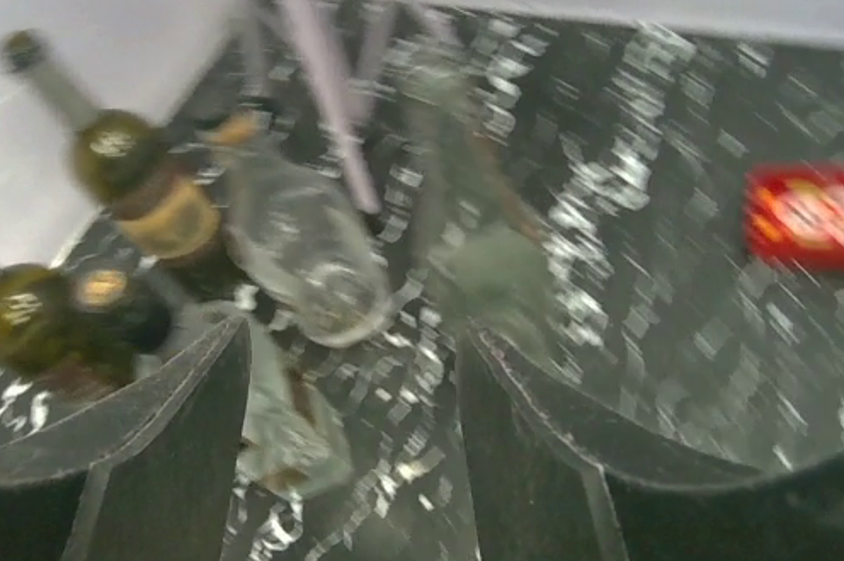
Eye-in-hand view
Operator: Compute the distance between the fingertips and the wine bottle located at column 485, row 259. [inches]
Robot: 9.4
